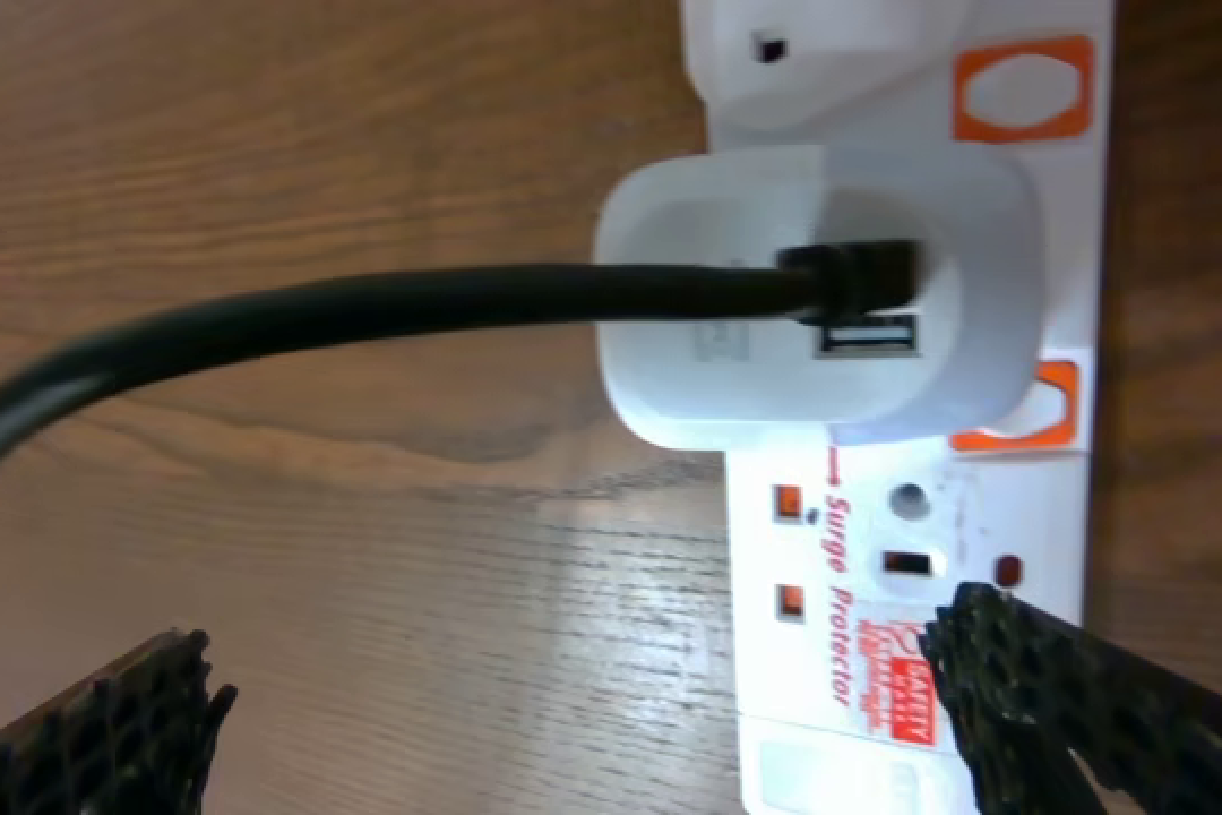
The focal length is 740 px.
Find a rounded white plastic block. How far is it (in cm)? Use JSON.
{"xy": [788, 57], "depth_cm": 13.1}
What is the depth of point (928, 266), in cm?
10.1
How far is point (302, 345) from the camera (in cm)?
6.1
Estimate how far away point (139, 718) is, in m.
0.08
